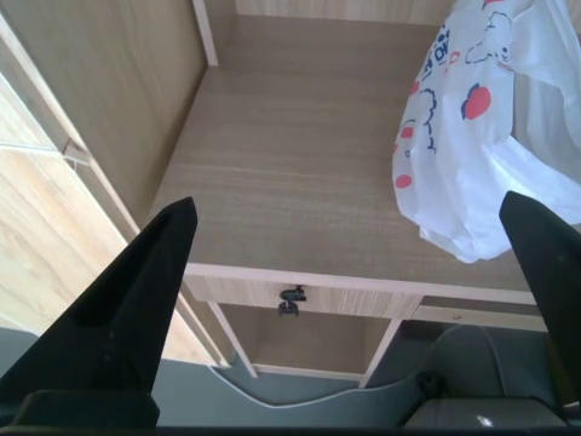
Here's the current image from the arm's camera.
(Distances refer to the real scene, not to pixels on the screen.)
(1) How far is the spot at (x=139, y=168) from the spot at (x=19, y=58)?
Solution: approximately 0.186 metres
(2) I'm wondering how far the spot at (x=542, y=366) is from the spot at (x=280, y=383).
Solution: approximately 0.697 metres
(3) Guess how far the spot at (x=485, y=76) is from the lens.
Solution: approximately 0.307 metres
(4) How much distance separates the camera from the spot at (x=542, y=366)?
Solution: approximately 1.019 metres
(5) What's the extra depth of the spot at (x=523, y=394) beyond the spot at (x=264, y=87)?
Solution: approximately 0.400 metres
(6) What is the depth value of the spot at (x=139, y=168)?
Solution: approximately 0.482 metres
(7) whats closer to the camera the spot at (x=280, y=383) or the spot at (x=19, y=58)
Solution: the spot at (x=19, y=58)
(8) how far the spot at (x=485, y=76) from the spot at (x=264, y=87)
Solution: approximately 0.345 metres
